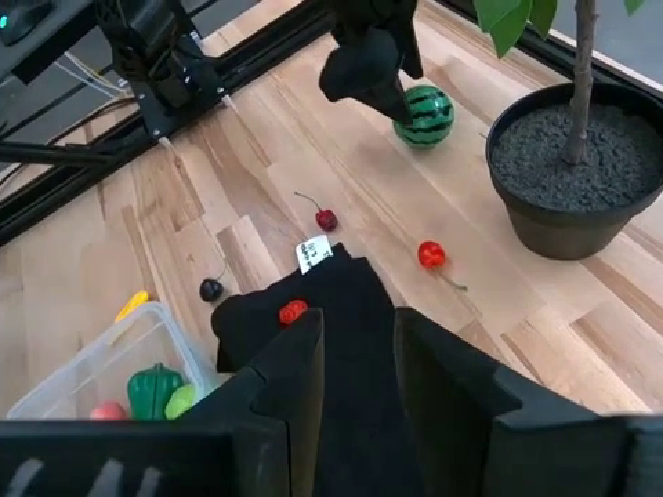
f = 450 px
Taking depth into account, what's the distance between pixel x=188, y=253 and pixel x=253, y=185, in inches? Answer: approx. 4.4 inches
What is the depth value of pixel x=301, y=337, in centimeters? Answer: approx. 8.7 centimeters
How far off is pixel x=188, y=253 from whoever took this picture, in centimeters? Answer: approx. 51.7 centimeters
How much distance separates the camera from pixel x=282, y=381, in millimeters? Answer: approx. 68 millimeters
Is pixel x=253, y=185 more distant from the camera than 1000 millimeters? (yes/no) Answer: no
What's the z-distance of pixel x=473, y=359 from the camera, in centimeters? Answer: approx. 7.6 centimeters
